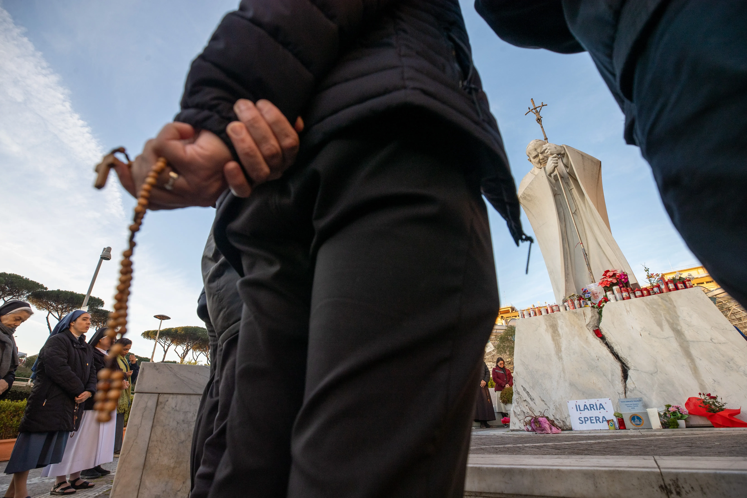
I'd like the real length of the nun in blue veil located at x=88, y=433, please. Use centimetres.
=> around 143 cm
